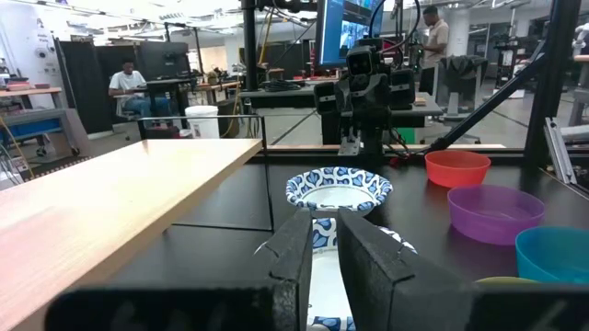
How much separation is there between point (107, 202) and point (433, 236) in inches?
16.38

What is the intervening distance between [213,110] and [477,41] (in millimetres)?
3838

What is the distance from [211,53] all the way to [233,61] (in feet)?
1.241

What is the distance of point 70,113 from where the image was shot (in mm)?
4573

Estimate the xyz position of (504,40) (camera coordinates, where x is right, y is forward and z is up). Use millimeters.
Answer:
(2747, 3899, 1694)

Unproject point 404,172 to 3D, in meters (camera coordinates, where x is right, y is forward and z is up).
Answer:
(0.249, 0.690, -0.008)

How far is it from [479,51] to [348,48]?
380.0cm

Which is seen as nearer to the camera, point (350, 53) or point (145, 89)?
point (350, 53)

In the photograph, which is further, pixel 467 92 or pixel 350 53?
pixel 467 92

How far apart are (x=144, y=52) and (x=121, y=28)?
743 millimetres

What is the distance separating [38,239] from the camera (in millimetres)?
211

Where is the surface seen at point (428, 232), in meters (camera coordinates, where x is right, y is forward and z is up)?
(0.199, 0.450, -0.096)

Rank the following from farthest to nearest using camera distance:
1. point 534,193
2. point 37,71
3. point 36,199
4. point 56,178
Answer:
point 37,71, point 534,193, point 56,178, point 36,199

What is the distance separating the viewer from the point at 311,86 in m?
1.356

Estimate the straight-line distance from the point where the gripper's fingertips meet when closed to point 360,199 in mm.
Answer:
454

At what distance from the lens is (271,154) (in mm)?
886

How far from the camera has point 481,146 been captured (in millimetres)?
784

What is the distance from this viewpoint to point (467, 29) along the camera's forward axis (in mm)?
3833

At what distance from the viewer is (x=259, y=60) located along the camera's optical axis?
4.514 ft

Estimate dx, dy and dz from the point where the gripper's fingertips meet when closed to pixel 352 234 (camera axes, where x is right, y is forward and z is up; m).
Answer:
(0.005, -0.027, 0.001)

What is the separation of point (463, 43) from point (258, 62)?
364.6 cm

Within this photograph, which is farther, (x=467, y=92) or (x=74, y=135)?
(x=74, y=135)

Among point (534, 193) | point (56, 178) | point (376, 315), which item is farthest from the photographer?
point (534, 193)

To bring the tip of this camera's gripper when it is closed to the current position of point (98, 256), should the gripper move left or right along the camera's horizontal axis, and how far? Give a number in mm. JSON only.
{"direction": "left", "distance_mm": 136}

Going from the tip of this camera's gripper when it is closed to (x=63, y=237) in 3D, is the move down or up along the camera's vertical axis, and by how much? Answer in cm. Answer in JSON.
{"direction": "down", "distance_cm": 3.0}

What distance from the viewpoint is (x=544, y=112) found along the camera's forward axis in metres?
0.666

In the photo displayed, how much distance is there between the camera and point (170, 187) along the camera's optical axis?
281 millimetres
